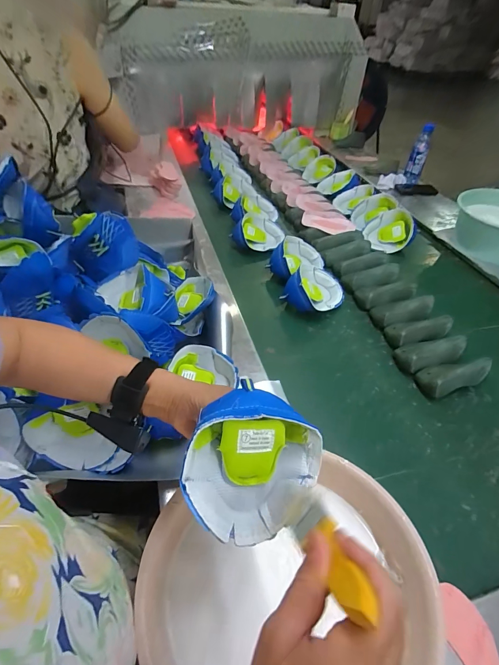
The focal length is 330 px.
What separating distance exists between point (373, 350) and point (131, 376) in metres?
0.622

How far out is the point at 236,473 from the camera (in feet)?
1.001

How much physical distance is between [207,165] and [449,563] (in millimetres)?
1637

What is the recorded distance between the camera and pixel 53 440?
48.2 cm

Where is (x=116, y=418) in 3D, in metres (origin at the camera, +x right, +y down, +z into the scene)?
(-0.152, 0.104, 0.373)

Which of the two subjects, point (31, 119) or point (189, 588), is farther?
point (31, 119)

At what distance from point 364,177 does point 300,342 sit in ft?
3.979

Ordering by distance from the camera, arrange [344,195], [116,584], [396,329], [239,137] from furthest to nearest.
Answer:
[239,137]
[344,195]
[396,329]
[116,584]

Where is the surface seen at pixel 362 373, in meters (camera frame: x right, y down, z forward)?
(0.255, 0.104, 0.740)

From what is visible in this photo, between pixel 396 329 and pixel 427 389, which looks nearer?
pixel 427 389

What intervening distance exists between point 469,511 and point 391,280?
1.980 ft

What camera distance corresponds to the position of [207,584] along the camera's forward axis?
1.183 ft

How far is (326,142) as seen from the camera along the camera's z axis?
6.807 ft

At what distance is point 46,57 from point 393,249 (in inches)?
41.53

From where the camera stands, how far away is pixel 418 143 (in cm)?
152.5

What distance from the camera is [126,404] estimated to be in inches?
14.50

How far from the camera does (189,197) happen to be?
4.451ft

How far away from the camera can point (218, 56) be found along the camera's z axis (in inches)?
73.49

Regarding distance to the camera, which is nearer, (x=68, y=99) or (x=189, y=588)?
(x=189, y=588)

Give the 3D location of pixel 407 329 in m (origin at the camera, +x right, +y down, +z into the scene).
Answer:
(0.379, 0.007, 0.802)

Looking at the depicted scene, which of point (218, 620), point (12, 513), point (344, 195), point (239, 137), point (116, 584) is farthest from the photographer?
point (239, 137)

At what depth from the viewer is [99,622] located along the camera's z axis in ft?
0.726

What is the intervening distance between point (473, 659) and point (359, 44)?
7.866 feet
